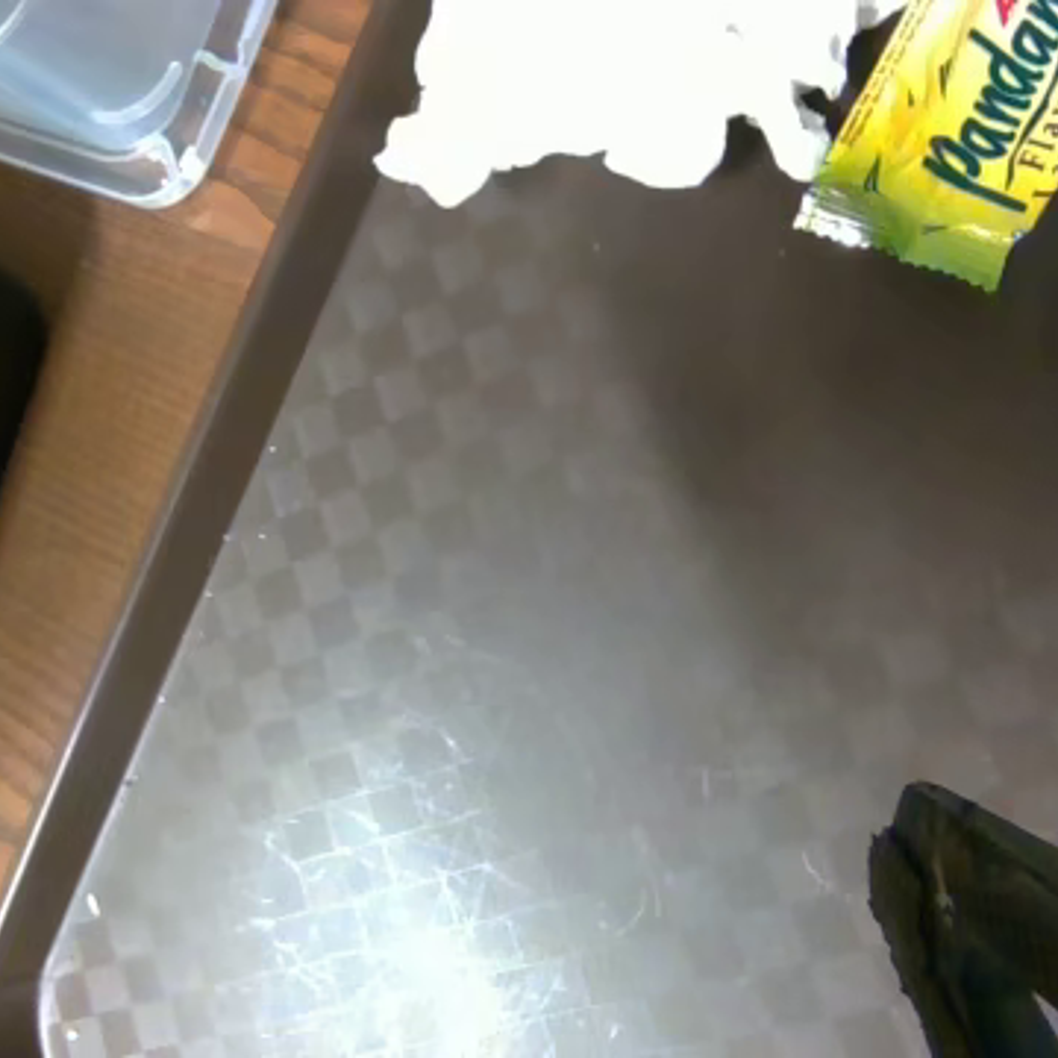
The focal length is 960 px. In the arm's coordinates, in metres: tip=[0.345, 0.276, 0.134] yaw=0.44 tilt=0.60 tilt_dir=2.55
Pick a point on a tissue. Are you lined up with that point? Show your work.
Tissue: at (595, 72)
Where the gripper would land if lowered vertically: (589, 716)
Gap right in the picture ≈ 0.006 m
Gap up in the picture ≈ 0.143 m
Picture right, in the arm's axes = (cos(yaw), sin(yaw)) = (cos(0.44), sin(0.44)) = (0.905, 0.426)
Picture up, in the arm's axes = (-sin(yaw), cos(yaw)) = (-0.426, 0.905)
Move = gap right · picture right + gap up · picture up = 0.006 · (0.905, 0.426) + 0.143 · (-0.426, 0.905) = (-0.055, 0.132) m
Target = tip + move = (0.345, 0.276) + (-0.055, 0.132) = (0.290, 0.408) m
Distance to move = √((-0.055)² + 0.132²) = 0.143 m
Lined up (within 0.02 m)? 0.143 ≥ 0.02, so no
